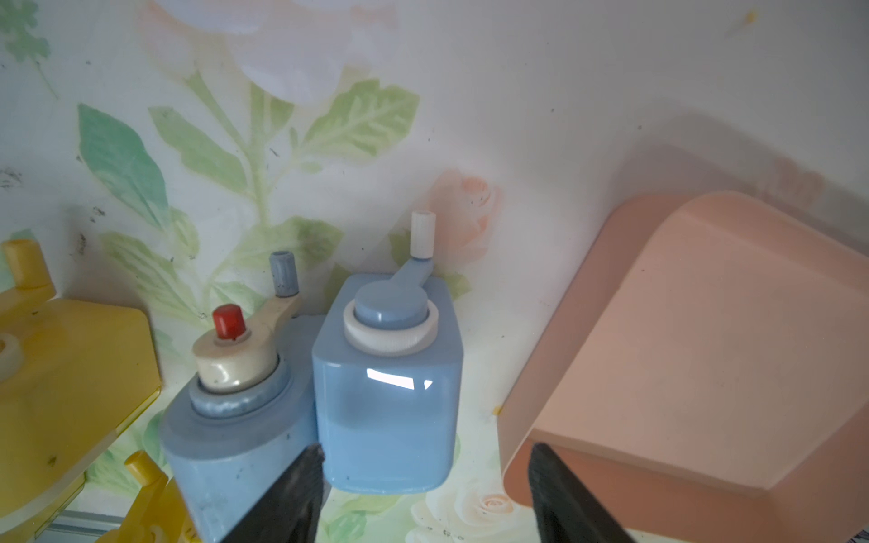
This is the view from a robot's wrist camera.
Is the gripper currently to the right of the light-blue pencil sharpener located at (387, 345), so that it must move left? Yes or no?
Yes

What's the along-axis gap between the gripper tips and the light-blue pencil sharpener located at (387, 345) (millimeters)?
21

